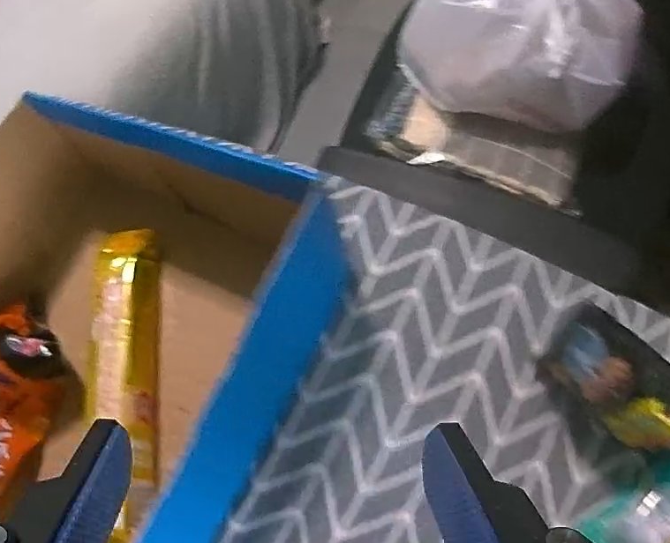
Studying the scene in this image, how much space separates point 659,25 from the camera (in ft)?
2.001

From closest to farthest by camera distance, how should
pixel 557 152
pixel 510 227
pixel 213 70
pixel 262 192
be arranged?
1. pixel 262 192
2. pixel 510 227
3. pixel 557 152
4. pixel 213 70

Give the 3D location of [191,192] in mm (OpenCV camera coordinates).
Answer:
(-85, -48, 315)

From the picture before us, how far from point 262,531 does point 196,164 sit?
7.99 inches

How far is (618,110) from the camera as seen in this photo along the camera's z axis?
59.4cm

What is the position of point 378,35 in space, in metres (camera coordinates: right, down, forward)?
(0.123, -0.612, 1.324)

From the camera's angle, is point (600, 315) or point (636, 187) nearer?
point (600, 315)

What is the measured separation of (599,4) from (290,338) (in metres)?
0.484

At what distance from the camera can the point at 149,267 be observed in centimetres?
33.9

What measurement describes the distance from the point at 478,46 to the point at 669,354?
351 mm

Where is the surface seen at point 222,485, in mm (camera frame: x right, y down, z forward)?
(-55, 108, 255)

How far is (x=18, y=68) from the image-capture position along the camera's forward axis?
0.853 m

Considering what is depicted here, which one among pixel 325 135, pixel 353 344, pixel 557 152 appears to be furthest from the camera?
pixel 325 135

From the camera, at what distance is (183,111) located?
94.9cm

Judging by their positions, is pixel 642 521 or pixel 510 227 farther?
pixel 510 227

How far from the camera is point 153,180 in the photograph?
1.075 feet

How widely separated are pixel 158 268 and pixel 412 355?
0.173 meters

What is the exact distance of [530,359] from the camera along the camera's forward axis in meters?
0.296

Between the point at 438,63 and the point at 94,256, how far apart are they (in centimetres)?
38.8

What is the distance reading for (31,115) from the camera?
0.305 meters

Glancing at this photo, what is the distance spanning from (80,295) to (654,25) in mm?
779

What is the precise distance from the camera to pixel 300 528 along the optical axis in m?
0.277

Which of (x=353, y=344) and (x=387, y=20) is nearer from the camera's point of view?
(x=353, y=344)
